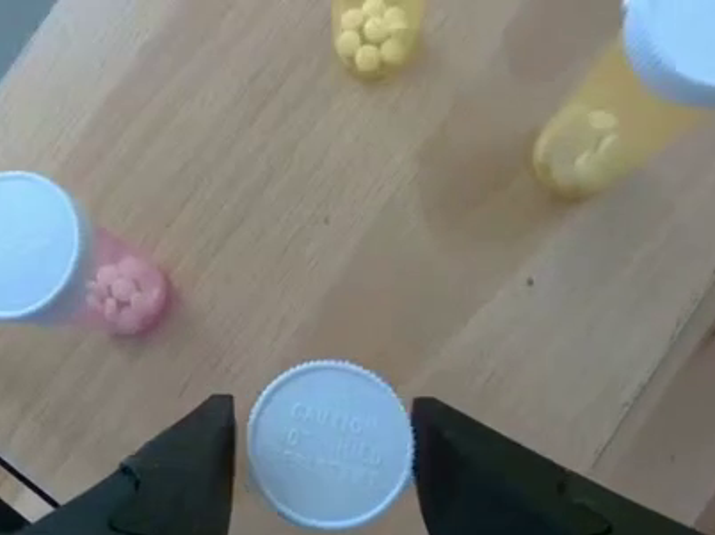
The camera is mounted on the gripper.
If the yellow medicine bottle at [701, 52] were slid straight toward the white cap at [331, 425], would it move left or right across the image?
left
If the white cap at [331, 425] started tipping sideways toward the yellow medicine bottle at [701, 52], which side of the white cap at [331, 425], left or right as the camera sees it, would need a brace?
right
